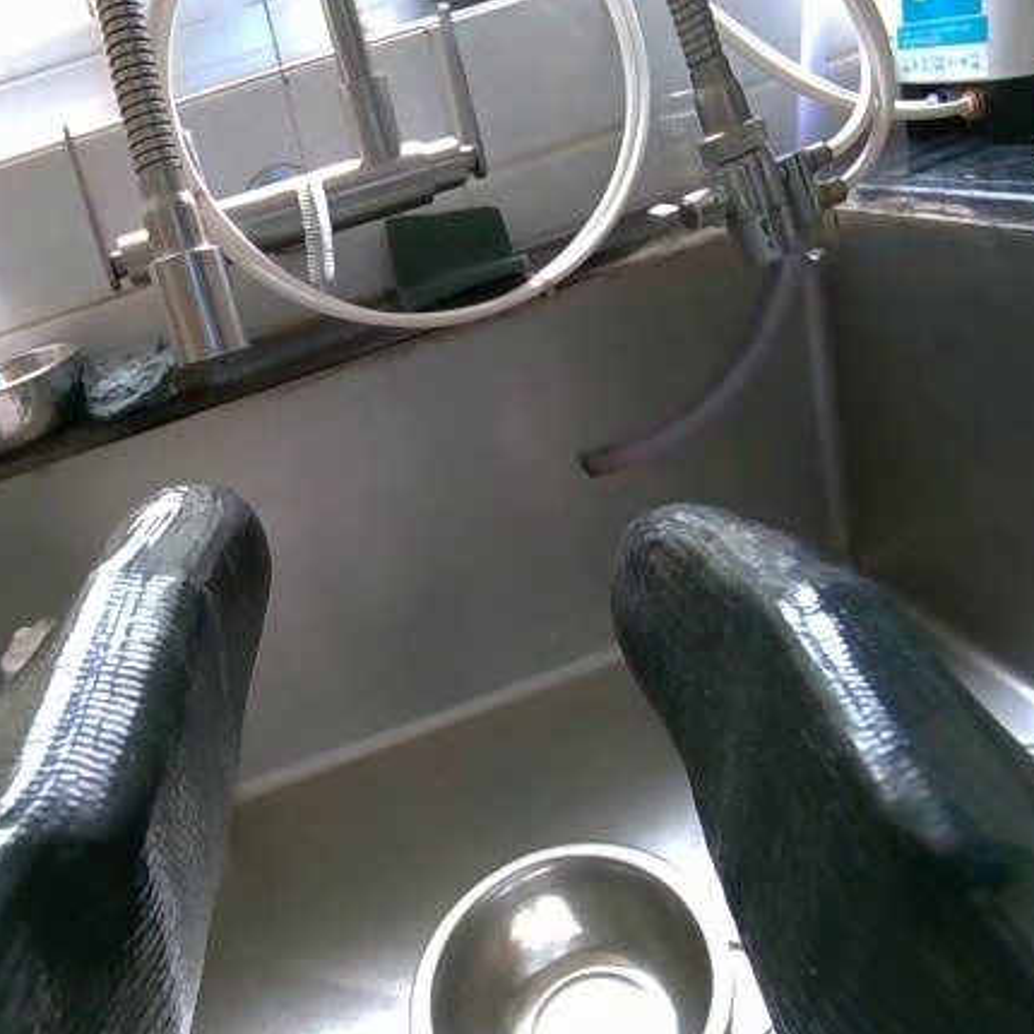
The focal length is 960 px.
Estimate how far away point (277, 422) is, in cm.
47.7
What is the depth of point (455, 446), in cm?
50.3
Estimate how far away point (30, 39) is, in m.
0.541
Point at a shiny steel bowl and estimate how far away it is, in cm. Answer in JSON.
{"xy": [583, 953], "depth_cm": 39.1}
